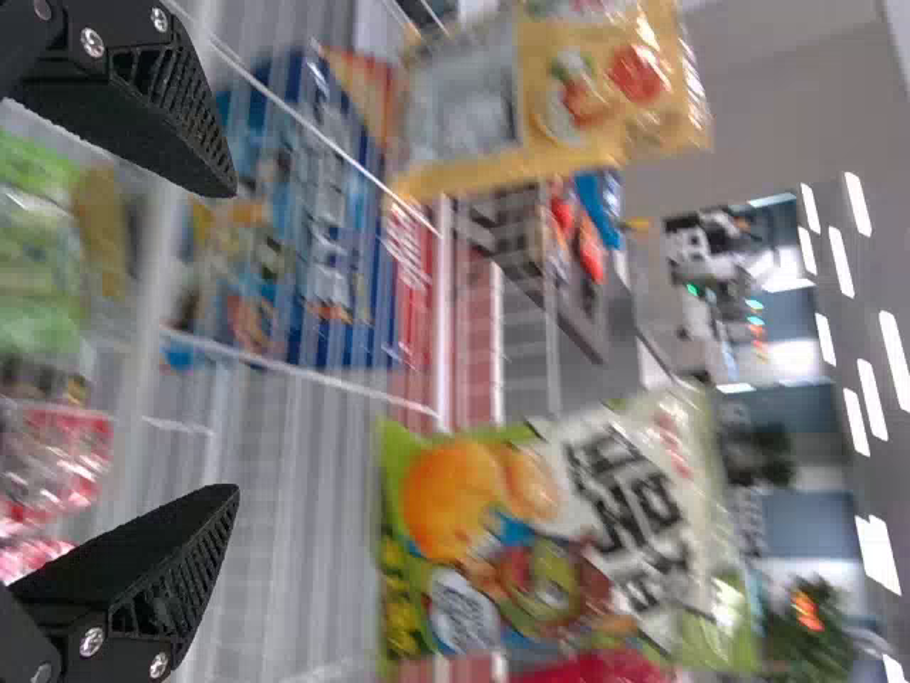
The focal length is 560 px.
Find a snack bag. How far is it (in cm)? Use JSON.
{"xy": [542, 539], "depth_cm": 33.1}
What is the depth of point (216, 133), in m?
0.127
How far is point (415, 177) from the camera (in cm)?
43.2
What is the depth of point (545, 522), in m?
0.334
